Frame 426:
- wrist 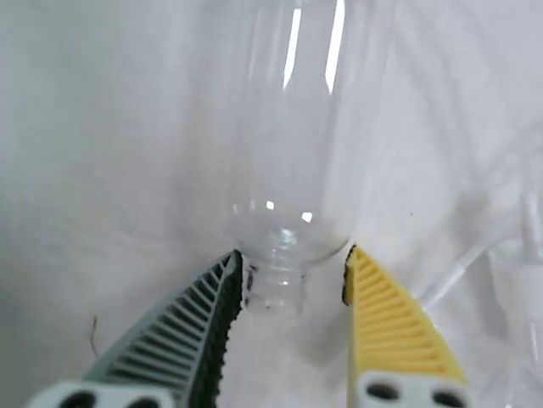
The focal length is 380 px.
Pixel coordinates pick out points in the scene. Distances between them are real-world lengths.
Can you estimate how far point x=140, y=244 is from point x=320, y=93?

Just about 8.2 cm.

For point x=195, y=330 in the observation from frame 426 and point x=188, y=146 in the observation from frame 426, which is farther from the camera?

That would be point x=188, y=146 in the observation from frame 426.

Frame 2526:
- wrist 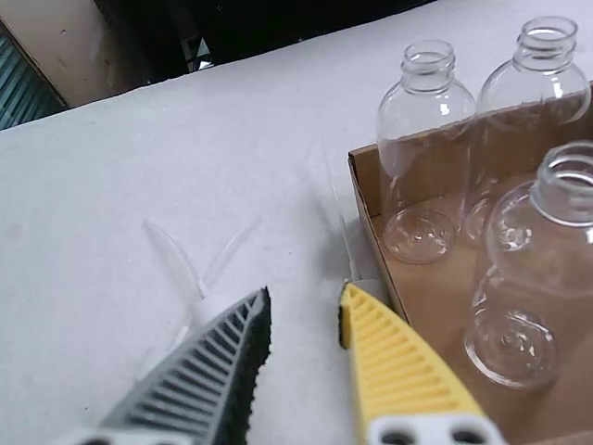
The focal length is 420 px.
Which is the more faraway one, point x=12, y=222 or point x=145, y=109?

Point x=145, y=109 is the more distant one.

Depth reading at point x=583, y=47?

About 31.9 cm from the camera.

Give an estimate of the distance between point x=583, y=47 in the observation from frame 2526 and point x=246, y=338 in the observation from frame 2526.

About 35.6 cm apart.

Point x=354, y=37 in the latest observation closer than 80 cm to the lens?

Yes.

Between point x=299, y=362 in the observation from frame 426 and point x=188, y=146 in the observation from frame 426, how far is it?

8.4 cm or so.

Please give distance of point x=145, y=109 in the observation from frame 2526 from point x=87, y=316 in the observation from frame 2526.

Best guess: 21.6 cm.

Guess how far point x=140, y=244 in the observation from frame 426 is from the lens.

Approximately 13.7 cm.

